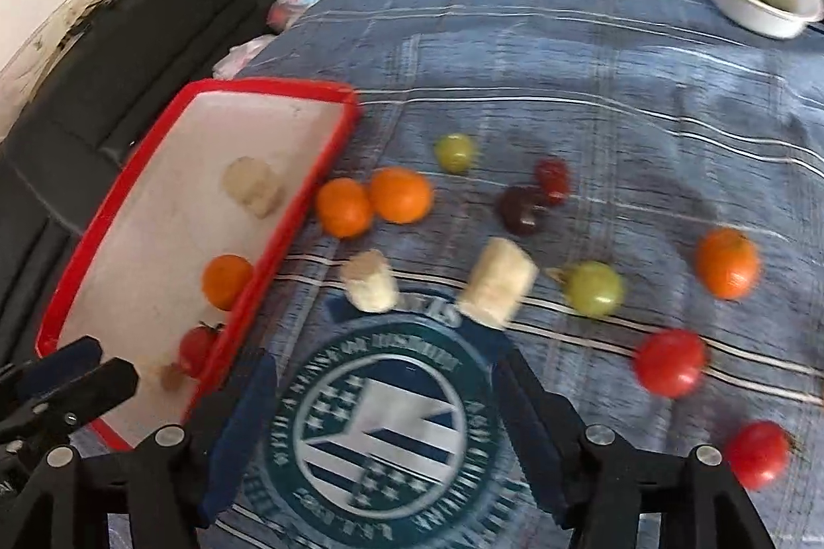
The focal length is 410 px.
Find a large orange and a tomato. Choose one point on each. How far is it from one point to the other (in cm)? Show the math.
Large orange: at (343, 204), depth ≈ 22.9 cm
Tomato: at (670, 360), depth ≈ 13.4 cm
Gap in the image plane ≈ 15.9 cm
Depth gap = 22.9 - 13.4 = 9.5 cm
Distance = √(gap in the image plane² + depth gap²) = √(15.9² + 9.5²) = 18.5 cm
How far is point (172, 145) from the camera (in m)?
0.349
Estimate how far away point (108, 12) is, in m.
0.782
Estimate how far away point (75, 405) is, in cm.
11.9
